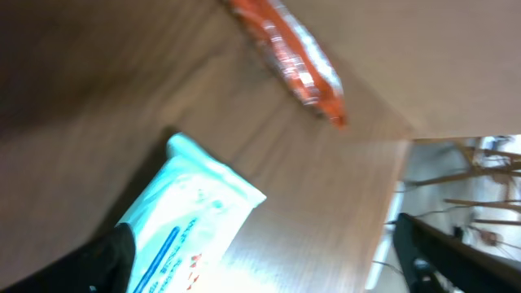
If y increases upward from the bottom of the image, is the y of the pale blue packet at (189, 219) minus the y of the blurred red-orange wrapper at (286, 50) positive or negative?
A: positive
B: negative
B

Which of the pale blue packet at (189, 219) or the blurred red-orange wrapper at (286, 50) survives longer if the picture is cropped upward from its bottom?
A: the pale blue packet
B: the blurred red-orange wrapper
B

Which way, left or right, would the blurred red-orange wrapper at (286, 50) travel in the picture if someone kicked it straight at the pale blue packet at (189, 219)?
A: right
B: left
B

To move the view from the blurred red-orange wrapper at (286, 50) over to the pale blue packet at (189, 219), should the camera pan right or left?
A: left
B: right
A

